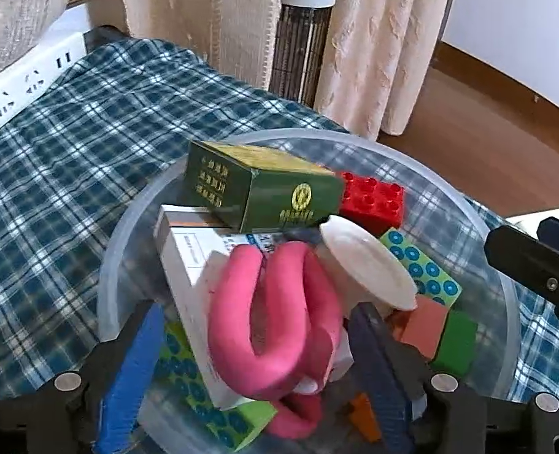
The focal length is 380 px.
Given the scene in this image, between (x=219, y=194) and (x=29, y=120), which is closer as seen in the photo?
(x=219, y=194)

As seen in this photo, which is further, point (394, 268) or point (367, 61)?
point (367, 61)

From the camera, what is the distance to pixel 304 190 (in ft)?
0.597

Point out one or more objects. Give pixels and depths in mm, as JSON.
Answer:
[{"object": "white disc", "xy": [369, 265], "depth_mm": 174}, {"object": "white power strip", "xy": [12, 96], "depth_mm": 274}, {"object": "green box", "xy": [261, 187], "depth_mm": 168}, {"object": "translucent bowl", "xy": [421, 173], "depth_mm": 240}, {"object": "red brick", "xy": [376, 199], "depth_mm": 231}, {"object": "white carton", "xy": [189, 278], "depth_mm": 156}]

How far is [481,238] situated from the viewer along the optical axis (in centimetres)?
21.2

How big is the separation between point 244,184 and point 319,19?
18.57 inches

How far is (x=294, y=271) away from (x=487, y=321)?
0.132 meters

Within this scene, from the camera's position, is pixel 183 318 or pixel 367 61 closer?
pixel 183 318

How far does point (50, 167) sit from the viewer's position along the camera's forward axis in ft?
0.821

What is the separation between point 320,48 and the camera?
0.579 m

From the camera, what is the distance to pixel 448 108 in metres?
1.787

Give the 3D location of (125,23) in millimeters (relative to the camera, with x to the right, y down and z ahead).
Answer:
(-195, -261, 404)

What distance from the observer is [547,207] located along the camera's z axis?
142.3 cm

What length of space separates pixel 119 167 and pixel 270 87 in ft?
1.272

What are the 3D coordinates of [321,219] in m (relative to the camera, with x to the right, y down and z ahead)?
(0.022, -0.004, 0.195)

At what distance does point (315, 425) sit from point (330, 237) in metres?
0.086

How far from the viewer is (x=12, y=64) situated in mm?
270

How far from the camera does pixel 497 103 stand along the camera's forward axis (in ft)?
6.381
